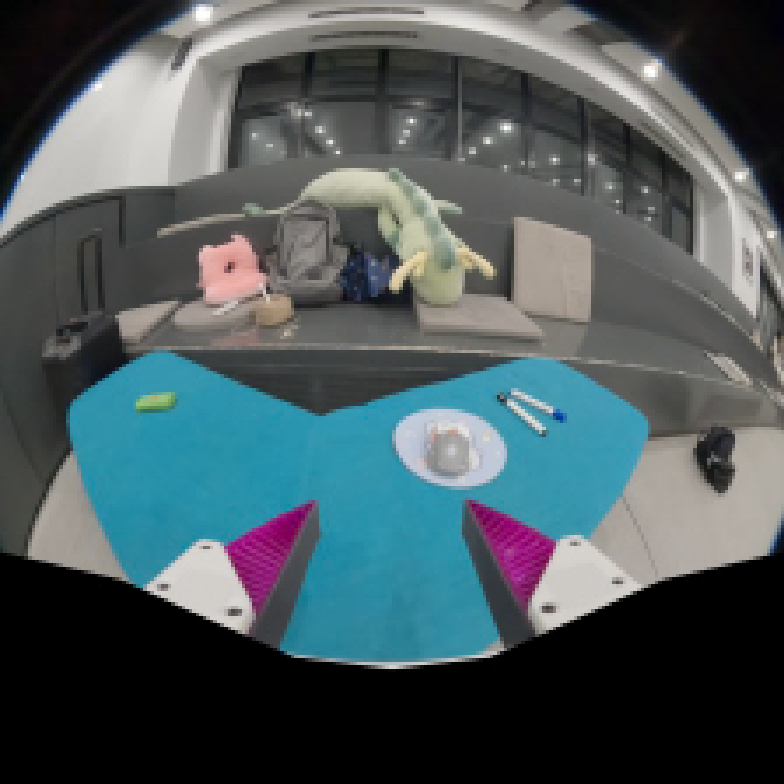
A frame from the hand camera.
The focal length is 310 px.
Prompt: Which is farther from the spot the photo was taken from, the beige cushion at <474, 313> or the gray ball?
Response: the beige cushion

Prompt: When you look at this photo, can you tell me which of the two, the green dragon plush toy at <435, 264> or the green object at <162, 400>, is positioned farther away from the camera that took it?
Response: the green dragon plush toy

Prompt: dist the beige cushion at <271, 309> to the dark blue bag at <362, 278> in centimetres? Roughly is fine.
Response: 39 centimeters

